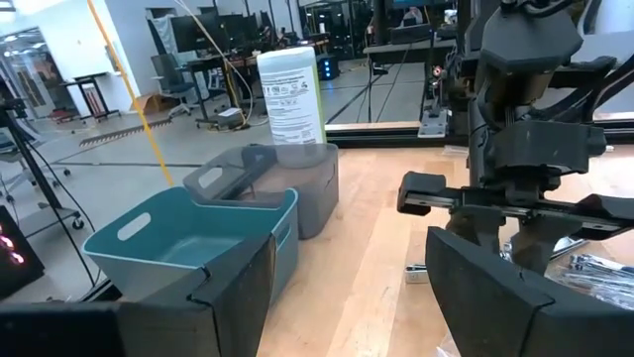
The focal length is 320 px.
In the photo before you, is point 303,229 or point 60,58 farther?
point 60,58

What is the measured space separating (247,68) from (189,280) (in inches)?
193.71

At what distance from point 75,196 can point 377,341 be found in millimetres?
3589

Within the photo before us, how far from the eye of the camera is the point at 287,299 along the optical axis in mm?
318

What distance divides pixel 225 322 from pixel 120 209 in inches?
117.82

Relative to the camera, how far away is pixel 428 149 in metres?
0.607

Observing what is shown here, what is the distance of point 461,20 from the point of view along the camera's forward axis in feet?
1.661

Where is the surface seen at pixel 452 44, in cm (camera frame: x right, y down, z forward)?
(41.4, -42.9, 99.5)

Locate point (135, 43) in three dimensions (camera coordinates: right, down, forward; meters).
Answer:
(-2.943, -2.213, 5.076)

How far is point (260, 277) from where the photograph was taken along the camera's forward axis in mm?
85

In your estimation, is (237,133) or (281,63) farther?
(237,133)

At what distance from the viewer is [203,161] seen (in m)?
3.310

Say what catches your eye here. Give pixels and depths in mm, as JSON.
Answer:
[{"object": "grey bin", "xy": [268, 183], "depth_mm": 570}, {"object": "big white-and-green bottle", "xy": [292, 98], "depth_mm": 564}, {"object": "teal bin", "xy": [189, 243], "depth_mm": 428}]

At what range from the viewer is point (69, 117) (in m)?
5.371

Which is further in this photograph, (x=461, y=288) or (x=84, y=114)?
(x=84, y=114)

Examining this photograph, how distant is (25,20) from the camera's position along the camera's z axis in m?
4.915

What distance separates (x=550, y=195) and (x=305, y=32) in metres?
5.037

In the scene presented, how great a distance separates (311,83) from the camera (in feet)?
1.863
